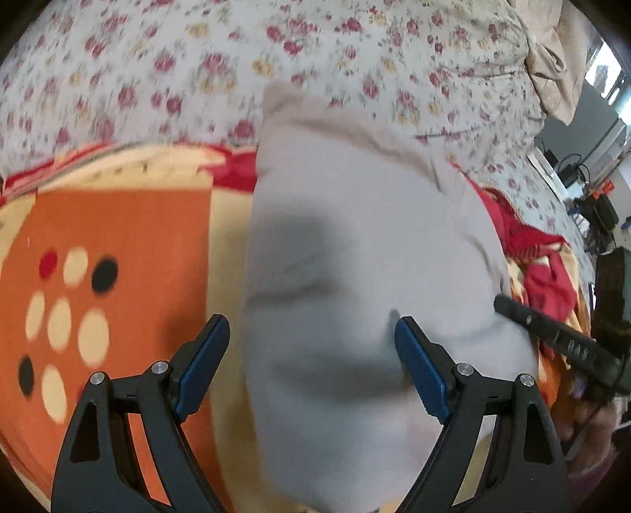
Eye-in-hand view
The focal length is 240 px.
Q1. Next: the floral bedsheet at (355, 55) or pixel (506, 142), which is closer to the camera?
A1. the floral bedsheet at (355, 55)

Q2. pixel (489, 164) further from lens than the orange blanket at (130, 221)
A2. yes

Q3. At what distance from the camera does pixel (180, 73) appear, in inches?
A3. 7.2 inches

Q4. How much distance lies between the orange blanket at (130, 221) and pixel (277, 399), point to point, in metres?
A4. 0.192 metres

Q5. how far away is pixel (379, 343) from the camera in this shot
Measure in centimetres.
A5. 11.4 centimetres

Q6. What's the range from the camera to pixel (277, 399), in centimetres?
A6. 10.0 centimetres

